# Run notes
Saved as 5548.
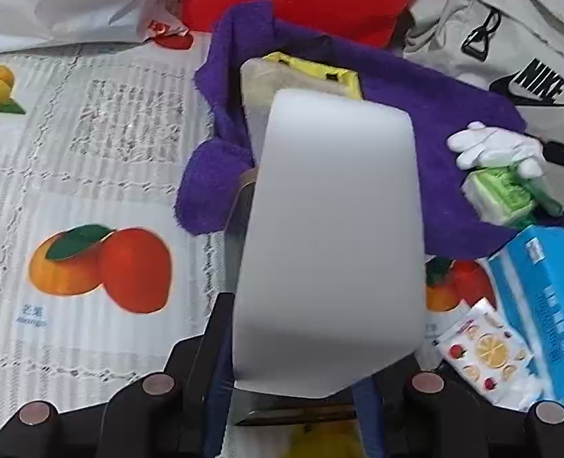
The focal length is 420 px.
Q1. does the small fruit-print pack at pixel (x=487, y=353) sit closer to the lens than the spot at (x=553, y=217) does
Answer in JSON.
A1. {"value": true}

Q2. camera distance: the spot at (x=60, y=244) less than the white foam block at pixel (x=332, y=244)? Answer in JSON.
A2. {"value": false}

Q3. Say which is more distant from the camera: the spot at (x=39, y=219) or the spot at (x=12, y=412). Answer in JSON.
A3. {"value": "spot at (x=39, y=219)"}

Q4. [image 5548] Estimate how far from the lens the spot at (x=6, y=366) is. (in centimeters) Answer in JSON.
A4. {"value_cm": 16.8}

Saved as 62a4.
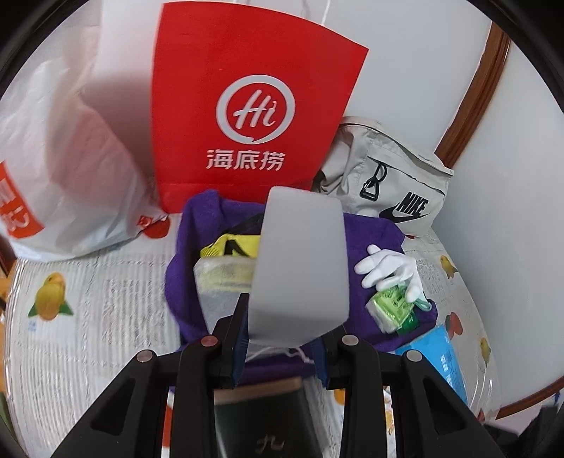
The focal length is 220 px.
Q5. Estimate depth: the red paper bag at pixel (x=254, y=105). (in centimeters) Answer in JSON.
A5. {"value_cm": 19.2}

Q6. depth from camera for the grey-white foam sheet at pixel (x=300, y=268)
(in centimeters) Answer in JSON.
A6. {"value_cm": 6.3}

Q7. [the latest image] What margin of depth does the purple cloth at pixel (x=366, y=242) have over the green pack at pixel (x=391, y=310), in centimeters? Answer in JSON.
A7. {"value_cm": 10.8}

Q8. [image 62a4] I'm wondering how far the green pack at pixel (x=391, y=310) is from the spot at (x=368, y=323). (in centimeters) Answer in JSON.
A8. {"value_cm": 3.5}

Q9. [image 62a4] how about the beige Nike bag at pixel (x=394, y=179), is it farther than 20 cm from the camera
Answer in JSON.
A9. {"value": true}

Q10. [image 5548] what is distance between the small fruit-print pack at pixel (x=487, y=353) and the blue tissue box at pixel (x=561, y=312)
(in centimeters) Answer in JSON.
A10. {"value_cm": 6.1}

